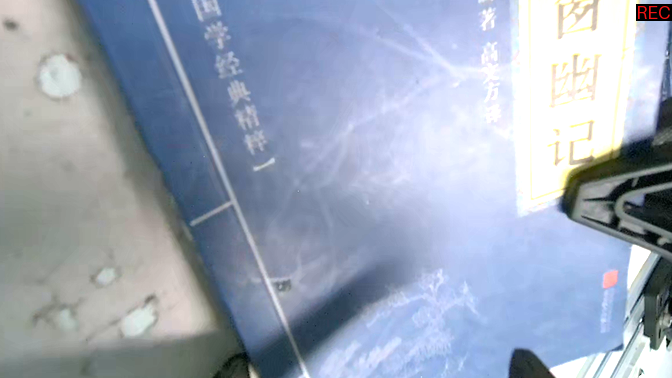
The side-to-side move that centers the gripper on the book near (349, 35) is 0.005 m to the left.
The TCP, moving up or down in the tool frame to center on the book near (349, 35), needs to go 0.070 m up.
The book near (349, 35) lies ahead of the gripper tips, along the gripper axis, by 0.021 m.
